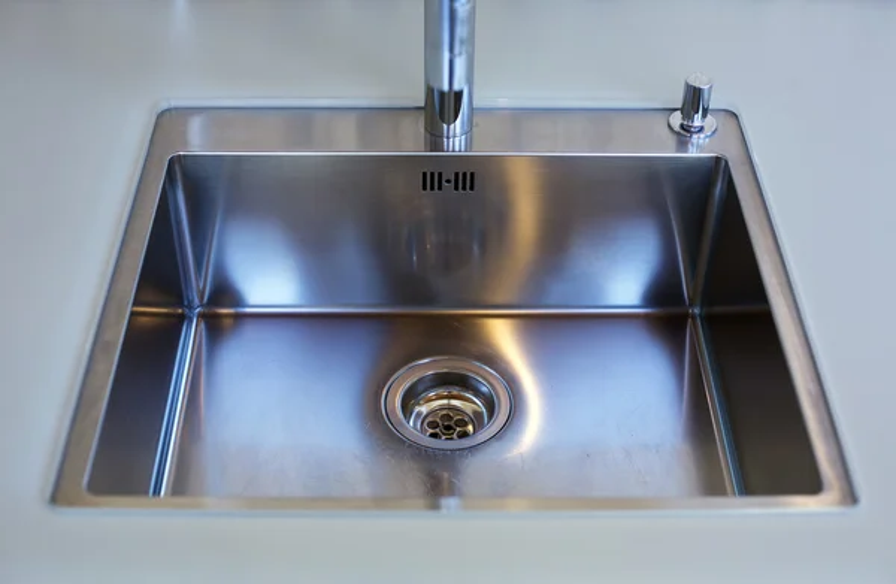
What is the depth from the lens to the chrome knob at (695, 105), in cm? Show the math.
Edge pixels: (695, 73), (695, 138)
Actual span parallel to the image plane ≈ 6.4 cm
Span in the image = 138 − 73 = 65 px
Focal length ≈ 1130 px
Depth = focal length × actual span ÷ span in the image = 1130 × 6.4 ÷ 65 = 111.3 cm
